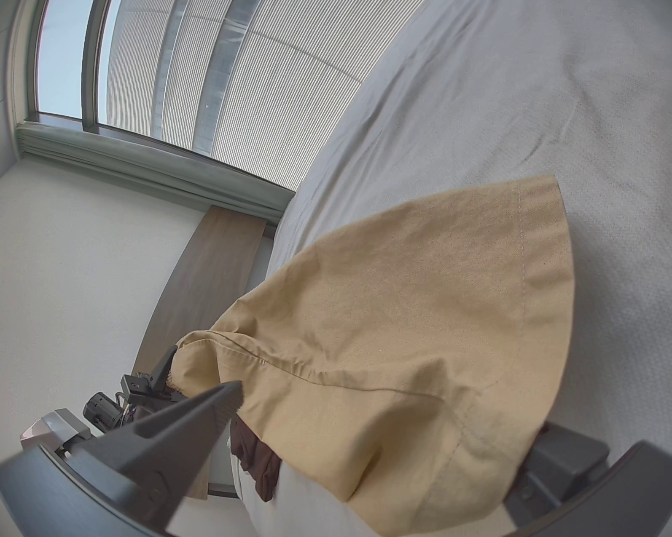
Which of the surface at (x=235, y=449) and the surface at (x=341, y=130) is at the greater distance from the camera?
A) the surface at (x=341, y=130) B) the surface at (x=235, y=449)
A
Compared with the surface at (x=337, y=168), is the surface at (x=193, y=227) farther from the camera?
A) Yes B) No
A
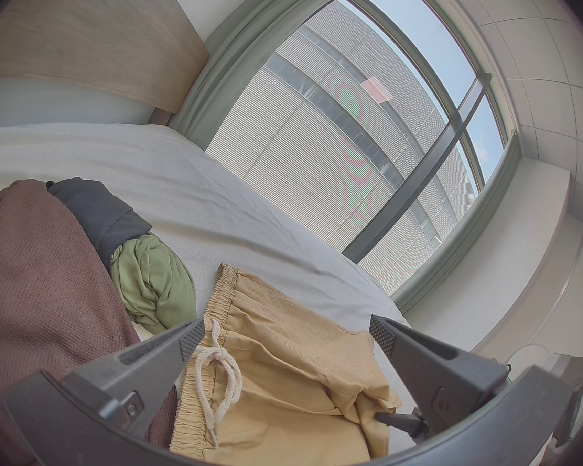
Which of the surface at (x=329, y=182) and the surface at (x=205, y=346) is at the greater distance from the camera?
A) the surface at (x=205, y=346) B) the surface at (x=329, y=182)
B
Compared with the surface at (x=226, y=240), is the surface at (x=435, y=317) farther from the camera?
A) No B) Yes
B
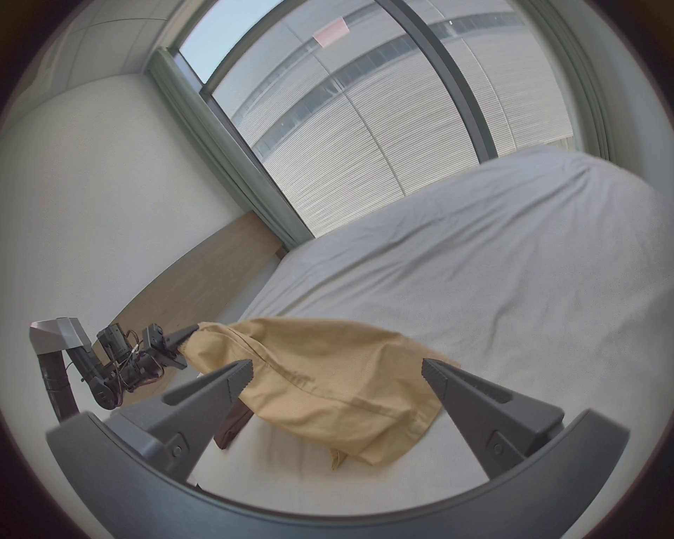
Which of the surface at (x=281, y=172) and the surface at (x=255, y=303) is at the greater distance from the camera?
A) the surface at (x=281, y=172) B) the surface at (x=255, y=303)
A
Compared with the surface at (x=237, y=332), is the surface at (x=445, y=230) farther from the camera?
A) Yes B) No
A
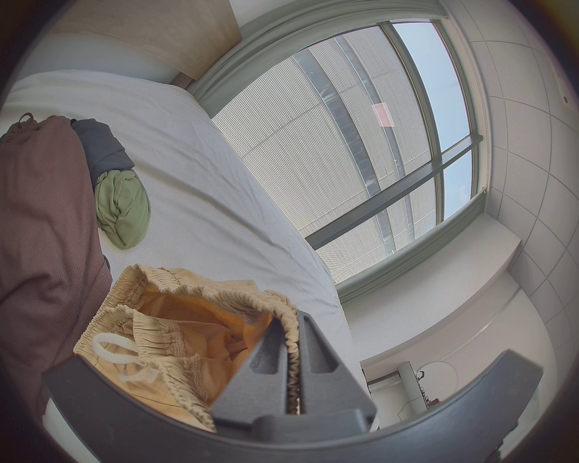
Which of the surface at (x=160, y=200) and the surface at (x=404, y=268) is at the greater distance from the camera?
A) the surface at (x=404, y=268) B) the surface at (x=160, y=200)
A
Compared with the surface at (x=209, y=169), is the surface at (x=400, y=353) farther from the camera?
A) No B) Yes
B
